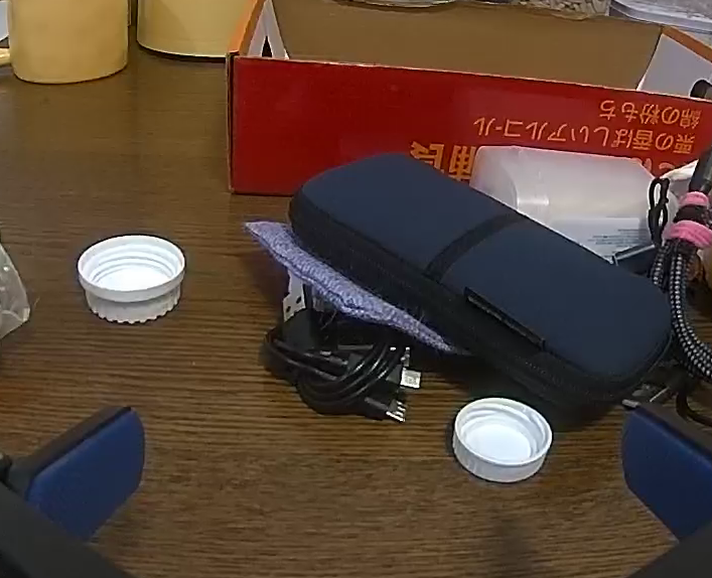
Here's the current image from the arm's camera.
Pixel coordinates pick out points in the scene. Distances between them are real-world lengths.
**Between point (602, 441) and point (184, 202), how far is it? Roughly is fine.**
It's about 0.23 meters.

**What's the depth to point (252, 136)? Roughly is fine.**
0.35 meters, roughly.

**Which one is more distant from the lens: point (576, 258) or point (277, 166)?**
Looks like point (277, 166).

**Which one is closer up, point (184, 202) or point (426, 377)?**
It looks like point (426, 377) is nearer.

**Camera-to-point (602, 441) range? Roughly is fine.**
Somewhere near 0.23 meters.

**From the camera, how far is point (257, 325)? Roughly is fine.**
I'd estimate 0.28 meters.

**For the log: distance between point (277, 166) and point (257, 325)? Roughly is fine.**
roughly 0.11 meters

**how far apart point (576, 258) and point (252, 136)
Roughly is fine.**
About 0.17 meters, straight-line.

